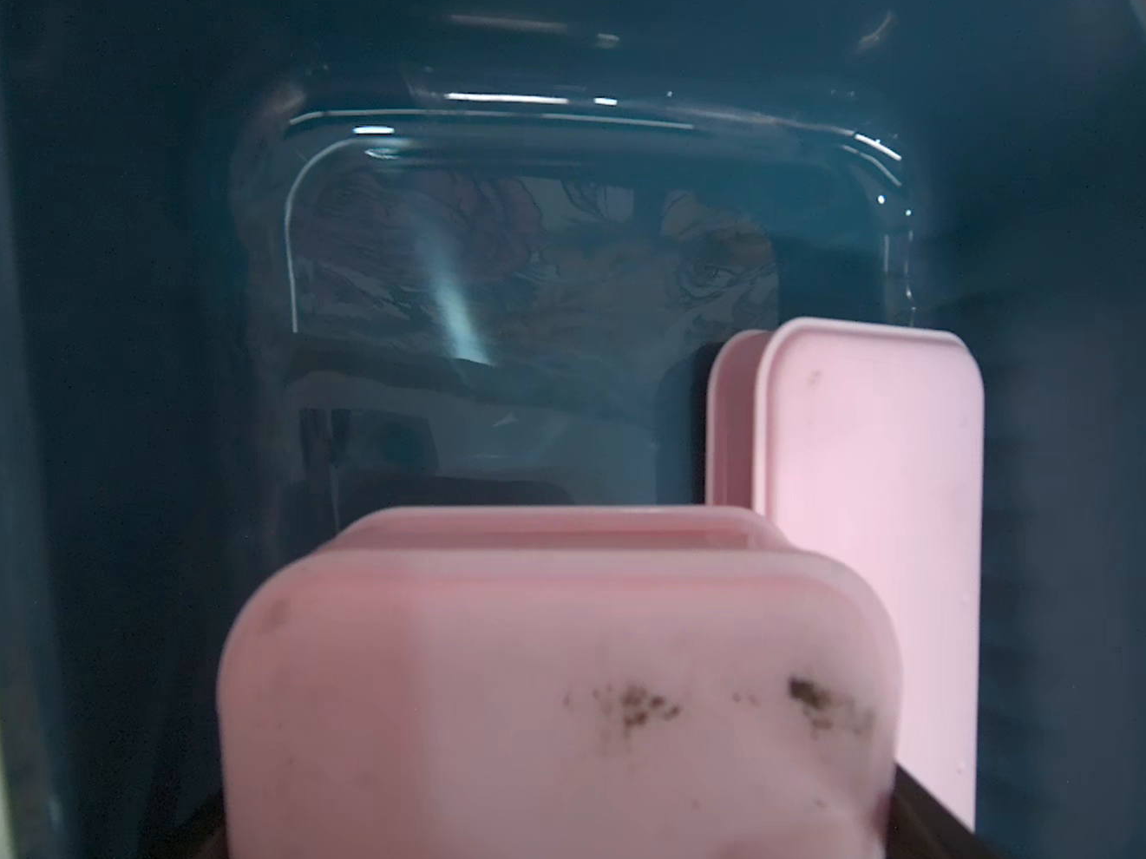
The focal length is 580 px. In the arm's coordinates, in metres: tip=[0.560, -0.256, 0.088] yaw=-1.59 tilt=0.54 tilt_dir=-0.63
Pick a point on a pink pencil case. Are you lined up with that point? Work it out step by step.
Pink pencil case: pixel (841, 409)
Spot straight below the gripper: (493, 640)
Error right in the image ≈ 0.094 m
Error up in the image ≈ 0.060 m
Image right, in the arm's axes = (cos(yaw), sin(yaw)) = (cos(-1.59), sin(-1.59)) = (-0.019, -1.000)
Image up, in the arm's axes = (-sin(yaw), cos(yaw)) = (1.000, -0.019)
Move = error right * image right + error up * image up = 0.094 * (-0.019, -1.000) + 0.060 * (1.000, -0.019) = (0.058, -0.095) m
New position = tip + move = (0.560, -0.256) + (0.058, -0.095) = (0.618, -0.351) m
Distance to move = sqrt(0.058^2 + (-0.095)^2) = 0.111 m
Lined up (within 0.02 m)? 0.111 >= 0.02, so no
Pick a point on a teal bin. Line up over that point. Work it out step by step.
Teal bin: pixel (372, 225)
Spot straight below the gripper: (493, 640)
Error right in the image ≈ -0.030 m
Error up in the image ≈ 0.103 m
Image right, in the arm's axes = (cos(yaw), sin(yaw)) = (cos(-1.59), sin(-1.59)) = (-0.019, -1.000)
Image up, in the arm's axes = (-sin(yaw), cos(yaw)) = (1.000, -0.019)
Move = error right * image right + error up * image up = -0.030 * (-0.019, -1.000) + 0.103 * (1.000, -0.019) = (0.104, 0.028) m
New position = tip + move = (0.560, -0.256) + (0.104, 0.028) = (0.664, -0.228) m
Distance to move = sqrt(0.104^2 + 0.028^2) = 0.108 m
Lined up to begin with (within 0.02 m)? 0.108 >= 0.02, so no
